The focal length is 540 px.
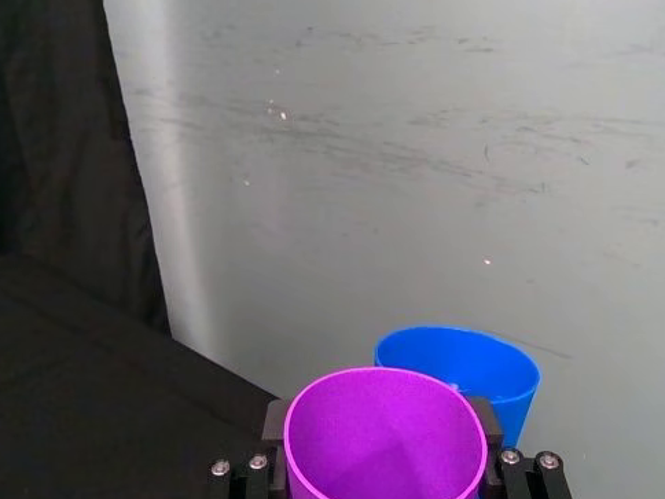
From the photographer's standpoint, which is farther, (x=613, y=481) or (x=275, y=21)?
(x=275, y=21)

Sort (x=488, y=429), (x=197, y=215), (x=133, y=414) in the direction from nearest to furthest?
(x=488, y=429) < (x=133, y=414) < (x=197, y=215)

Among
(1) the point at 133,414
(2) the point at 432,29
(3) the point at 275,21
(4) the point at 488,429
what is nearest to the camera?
(4) the point at 488,429

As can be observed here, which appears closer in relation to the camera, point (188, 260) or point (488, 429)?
point (488, 429)

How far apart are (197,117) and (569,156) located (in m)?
0.58

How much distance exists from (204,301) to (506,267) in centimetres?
61.7

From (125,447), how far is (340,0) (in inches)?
20.87

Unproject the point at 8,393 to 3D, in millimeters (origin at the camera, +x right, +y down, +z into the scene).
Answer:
(-286, 128, 479)

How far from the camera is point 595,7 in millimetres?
479

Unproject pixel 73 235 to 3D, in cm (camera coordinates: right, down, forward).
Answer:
(-41.3, -2.2, 86.3)

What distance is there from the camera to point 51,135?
80.7 cm

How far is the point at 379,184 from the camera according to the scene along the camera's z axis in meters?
0.69

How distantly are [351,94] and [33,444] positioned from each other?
49.8cm

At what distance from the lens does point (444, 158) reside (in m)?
0.62

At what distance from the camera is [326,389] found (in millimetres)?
162

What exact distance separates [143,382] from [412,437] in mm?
384

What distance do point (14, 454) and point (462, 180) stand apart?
0.50 m

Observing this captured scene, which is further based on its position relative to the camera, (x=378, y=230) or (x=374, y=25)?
(x=378, y=230)

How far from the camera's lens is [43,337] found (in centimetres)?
56.6

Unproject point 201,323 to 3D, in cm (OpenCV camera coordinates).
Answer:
(-25.6, 14.5, 106.3)

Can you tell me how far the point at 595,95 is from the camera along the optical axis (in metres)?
0.50

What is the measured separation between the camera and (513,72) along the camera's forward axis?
542 millimetres

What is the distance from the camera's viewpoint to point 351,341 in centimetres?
81.5
